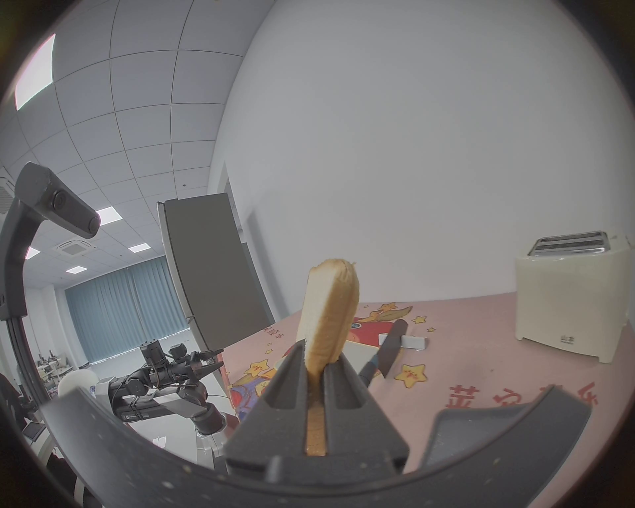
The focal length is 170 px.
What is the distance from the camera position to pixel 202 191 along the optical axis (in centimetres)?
283.2

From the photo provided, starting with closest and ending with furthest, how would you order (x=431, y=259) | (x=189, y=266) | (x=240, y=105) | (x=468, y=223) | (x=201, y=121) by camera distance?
(x=468, y=223) < (x=431, y=259) < (x=189, y=266) < (x=240, y=105) < (x=201, y=121)

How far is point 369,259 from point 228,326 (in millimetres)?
970

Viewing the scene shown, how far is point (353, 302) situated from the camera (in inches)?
2.49

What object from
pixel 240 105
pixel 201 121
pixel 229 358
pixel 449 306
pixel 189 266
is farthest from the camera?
pixel 201 121

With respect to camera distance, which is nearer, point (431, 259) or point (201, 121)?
point (431, 259)

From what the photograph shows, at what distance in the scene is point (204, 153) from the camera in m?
2.002

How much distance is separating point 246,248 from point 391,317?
1.524 m

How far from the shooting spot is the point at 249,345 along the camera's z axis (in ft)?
2.097

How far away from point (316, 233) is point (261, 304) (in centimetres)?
68.8

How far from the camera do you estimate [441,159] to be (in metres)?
0.362

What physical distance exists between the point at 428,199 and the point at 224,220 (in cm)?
119.1

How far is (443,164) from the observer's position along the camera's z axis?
1.195ft

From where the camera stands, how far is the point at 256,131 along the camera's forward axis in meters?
1.040

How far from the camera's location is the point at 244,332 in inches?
41.44

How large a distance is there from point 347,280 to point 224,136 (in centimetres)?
234.4

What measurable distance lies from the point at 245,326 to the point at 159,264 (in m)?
4.548

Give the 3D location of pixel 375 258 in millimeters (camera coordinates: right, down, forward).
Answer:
(217, 16, 616)

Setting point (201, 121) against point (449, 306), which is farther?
point (201, 121)

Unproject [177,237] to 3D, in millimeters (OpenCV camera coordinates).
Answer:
(-882, -100, 898)

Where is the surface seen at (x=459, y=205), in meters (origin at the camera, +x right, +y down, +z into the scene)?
(0.376, -0.127, 0.362)

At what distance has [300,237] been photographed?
0.941m
